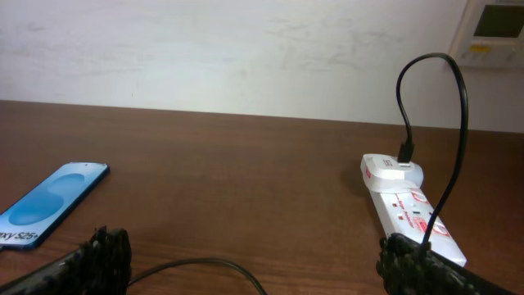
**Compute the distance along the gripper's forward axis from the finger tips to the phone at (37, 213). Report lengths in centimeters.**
18.4

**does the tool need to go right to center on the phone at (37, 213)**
Nope.

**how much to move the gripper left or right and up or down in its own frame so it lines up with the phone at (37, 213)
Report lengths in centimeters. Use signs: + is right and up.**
(-27.2, -13.6)

